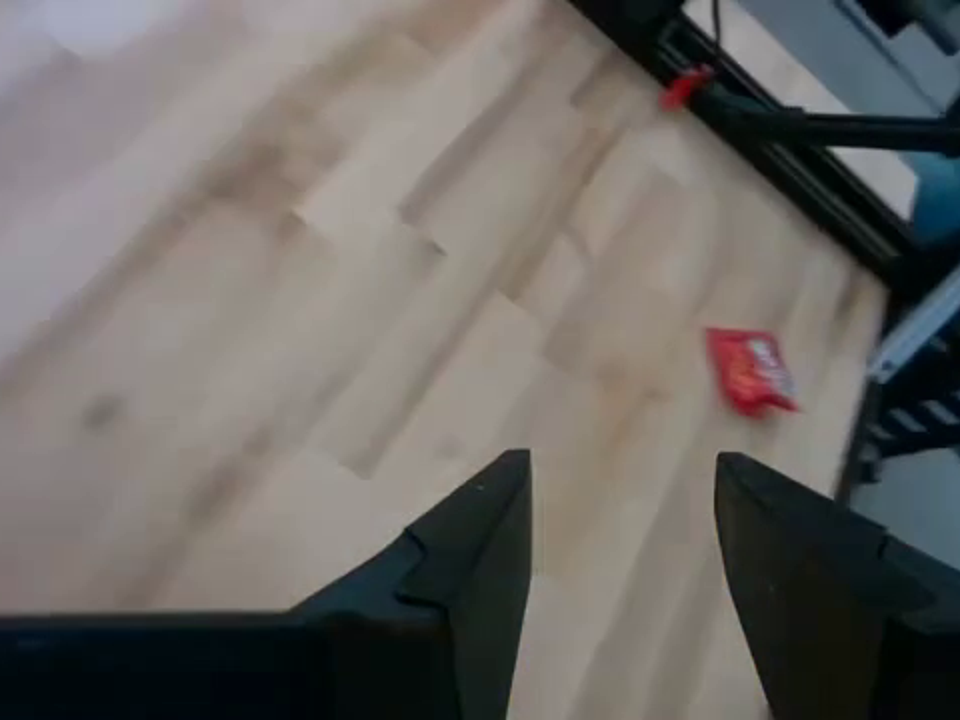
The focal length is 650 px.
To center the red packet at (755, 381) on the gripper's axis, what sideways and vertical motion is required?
The gripper should go 137 millimeters right and 131 millimeters down.
